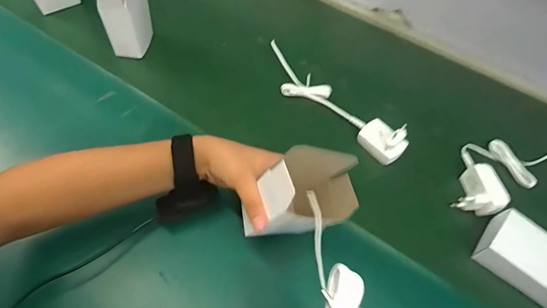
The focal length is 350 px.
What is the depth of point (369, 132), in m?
0.507
